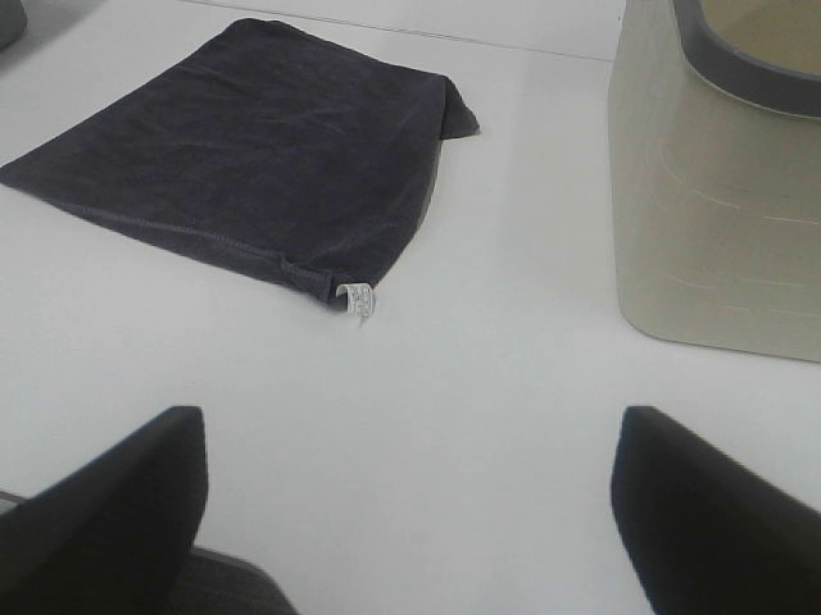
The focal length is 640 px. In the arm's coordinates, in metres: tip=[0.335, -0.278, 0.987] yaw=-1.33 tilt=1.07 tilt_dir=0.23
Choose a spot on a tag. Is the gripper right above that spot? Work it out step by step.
Tag: at (359, 300)
Where the gripper would land: below the image
Gap right in the image: about -0.020 m
Gap up in the image: about 0.222 m
Image right, in the arm's axes = (cos(yaw), sin(yaw)) = (cos(-1.33), sin(-1.33)) = (0.238, -0.971)
Image up, in the arm's axes = (-sin(yaw), cos(yaw)) = (0.971, 0.238)
Move = gap right * image right + gap up * image up = -0.020 * (0.238, -0.971) + 0.222 * (0.971, 0.238) = (0.211, 0.072) m
Goal = tip + move = (0.335, -0.278) + (0.211, 0.072) = (0.546, -0.206) m
Distance to move = sqrt(0.211^2 + 0.072^2) = 0.223 m
Lined up (within 0.02 m)? 0.223 >= 0.02, so no
